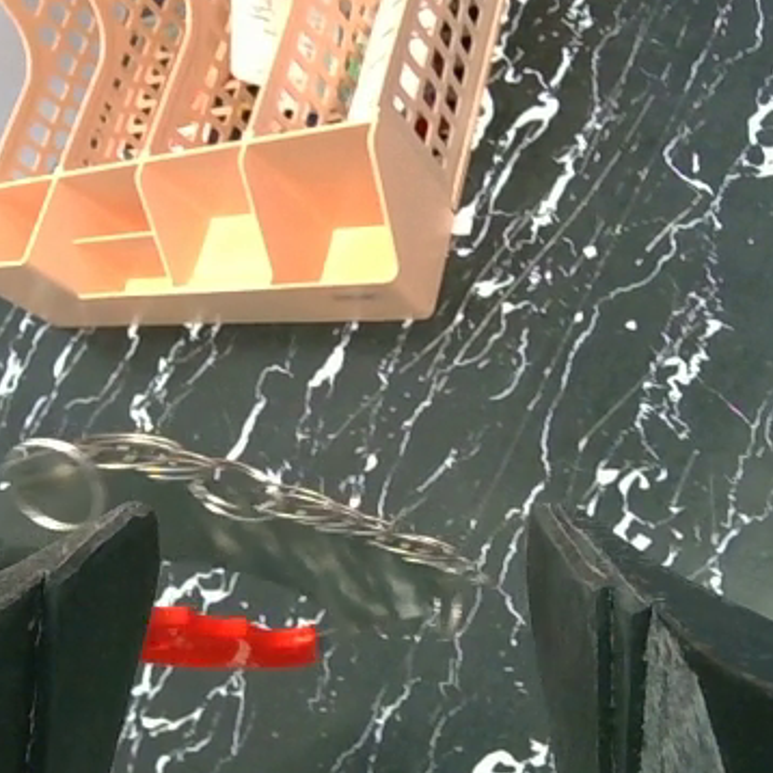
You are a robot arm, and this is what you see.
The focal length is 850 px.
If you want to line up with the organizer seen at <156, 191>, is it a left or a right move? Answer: Left
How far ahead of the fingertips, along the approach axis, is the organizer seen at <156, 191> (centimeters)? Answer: 33.9 cm
